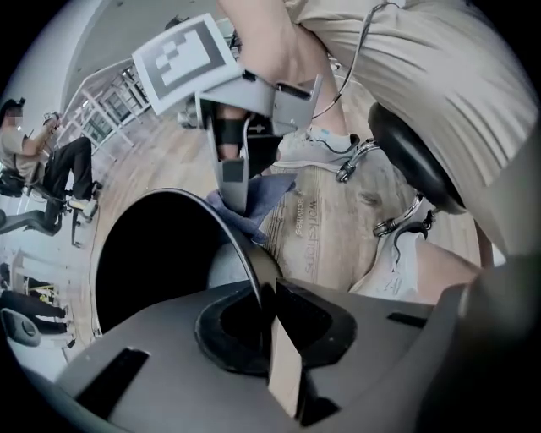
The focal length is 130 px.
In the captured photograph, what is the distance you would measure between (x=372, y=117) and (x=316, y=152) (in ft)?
0.560

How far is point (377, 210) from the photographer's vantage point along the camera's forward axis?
31.6cm

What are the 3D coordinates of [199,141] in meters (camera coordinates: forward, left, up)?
(0.532, 0.361, 0.370)

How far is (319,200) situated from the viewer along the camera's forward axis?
34.9cm

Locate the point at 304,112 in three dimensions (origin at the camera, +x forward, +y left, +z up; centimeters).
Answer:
(10.5, -3.3, 10.3)

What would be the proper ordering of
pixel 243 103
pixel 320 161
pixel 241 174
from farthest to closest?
pixel 320 161, pixel 241 174, pixel 243 103

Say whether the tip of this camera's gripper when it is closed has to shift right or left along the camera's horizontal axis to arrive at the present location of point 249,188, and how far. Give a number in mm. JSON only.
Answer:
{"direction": "left", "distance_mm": 38}

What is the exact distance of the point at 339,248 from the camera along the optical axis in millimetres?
294

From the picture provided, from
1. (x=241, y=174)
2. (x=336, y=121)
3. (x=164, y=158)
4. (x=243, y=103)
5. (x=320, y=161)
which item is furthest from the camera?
(x=164, y=158)

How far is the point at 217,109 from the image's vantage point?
7.6 centimetres

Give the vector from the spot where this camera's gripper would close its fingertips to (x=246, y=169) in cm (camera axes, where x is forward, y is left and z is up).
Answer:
(0.6, 3.2, 9.7)

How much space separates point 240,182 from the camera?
12.2cm

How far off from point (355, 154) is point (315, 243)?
0.892ft

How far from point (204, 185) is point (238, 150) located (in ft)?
1.231

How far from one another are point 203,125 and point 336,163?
37.6 centimetres

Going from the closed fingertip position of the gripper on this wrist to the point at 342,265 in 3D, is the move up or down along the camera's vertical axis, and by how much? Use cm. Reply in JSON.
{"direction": "down", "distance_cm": 6.7}

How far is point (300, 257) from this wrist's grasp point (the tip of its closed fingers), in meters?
0.204

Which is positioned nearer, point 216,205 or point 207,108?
point 207,108

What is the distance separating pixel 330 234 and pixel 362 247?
9.4 cm

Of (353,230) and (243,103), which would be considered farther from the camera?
(353,230)

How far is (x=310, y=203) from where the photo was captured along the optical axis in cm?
34.8

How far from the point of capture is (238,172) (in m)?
0.115

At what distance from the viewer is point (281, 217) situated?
1.121 ft

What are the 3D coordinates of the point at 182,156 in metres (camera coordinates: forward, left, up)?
(0.506, 0.428, 0.283)

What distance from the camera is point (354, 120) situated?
480mm

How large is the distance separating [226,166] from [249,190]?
6.3cm
